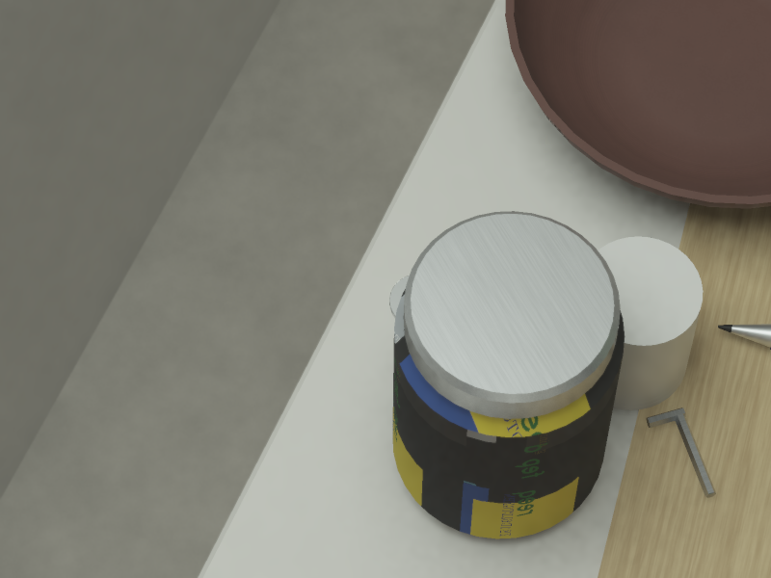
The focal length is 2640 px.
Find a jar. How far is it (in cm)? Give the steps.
Pixel: (505, 374)
Edge pixels: (393, 371), (618, 378)
Span in the image = sqrt((618 - 393)^2 + (378 - 371)^2) = 225 px
Real span: about 6.9 cm
Depth = focal length * real span / span in the image = 2640 * 6.9 / 225 = 81.0 cm
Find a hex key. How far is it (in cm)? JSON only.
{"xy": [688, 443], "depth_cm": 87.7}
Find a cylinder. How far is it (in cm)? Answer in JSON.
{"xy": [653, 317], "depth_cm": 84.9}
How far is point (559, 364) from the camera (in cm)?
78.0
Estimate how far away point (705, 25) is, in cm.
95.4
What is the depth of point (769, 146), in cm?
93.0
